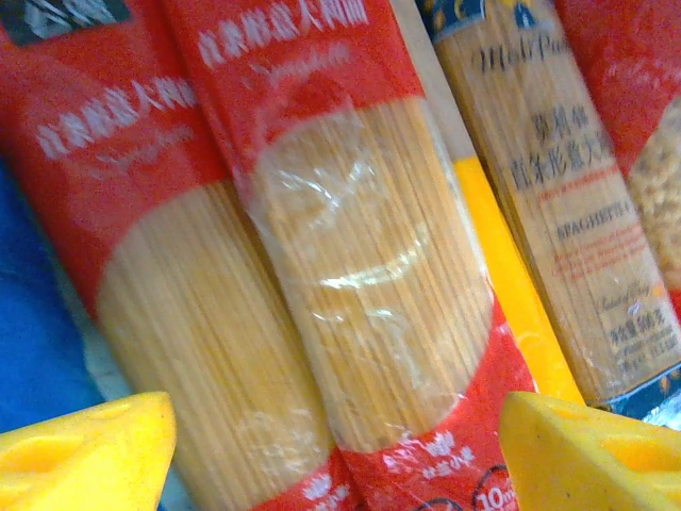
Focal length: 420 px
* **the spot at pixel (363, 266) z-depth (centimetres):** 14.7
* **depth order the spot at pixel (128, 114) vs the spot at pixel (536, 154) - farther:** spot at pixel (536, 154)
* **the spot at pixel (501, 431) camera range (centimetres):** 9.4
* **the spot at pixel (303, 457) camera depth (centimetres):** 15.2
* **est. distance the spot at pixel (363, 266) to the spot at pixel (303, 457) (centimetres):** 7.3
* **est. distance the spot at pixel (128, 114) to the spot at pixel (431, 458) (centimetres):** 15.8
